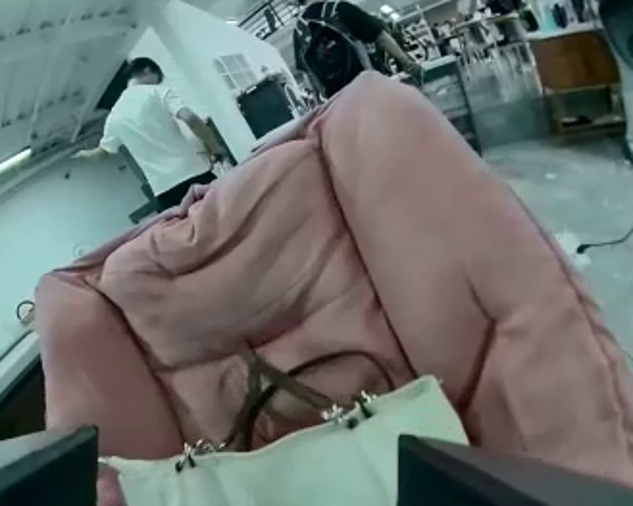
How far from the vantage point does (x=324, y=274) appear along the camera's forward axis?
36.1cm

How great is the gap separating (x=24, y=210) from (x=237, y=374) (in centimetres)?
525.8

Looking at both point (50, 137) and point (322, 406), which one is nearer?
point (322, 406)

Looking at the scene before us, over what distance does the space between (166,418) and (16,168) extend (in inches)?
209.08

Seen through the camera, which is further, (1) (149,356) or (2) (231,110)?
(2) (231,110)

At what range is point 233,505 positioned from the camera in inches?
8.07

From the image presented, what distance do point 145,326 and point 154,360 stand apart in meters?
0.055

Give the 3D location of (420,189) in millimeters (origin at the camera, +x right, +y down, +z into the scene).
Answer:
(105, -64, 298)

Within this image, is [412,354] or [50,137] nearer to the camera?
[412,354]

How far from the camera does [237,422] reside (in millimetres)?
343

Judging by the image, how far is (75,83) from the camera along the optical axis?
283.9 cm

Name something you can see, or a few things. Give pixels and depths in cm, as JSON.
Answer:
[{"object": "armchair", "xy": [391, 233], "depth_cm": 32.3}]

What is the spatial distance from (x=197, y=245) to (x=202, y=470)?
10.20 inches

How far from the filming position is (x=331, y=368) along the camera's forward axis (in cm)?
35.0

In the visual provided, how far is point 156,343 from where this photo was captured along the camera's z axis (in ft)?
1.143

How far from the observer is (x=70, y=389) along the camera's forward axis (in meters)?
0.267

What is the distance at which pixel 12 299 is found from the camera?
2851 millimetres

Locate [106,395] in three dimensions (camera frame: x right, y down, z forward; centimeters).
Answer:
(-27.4, 18.8, 29.0)
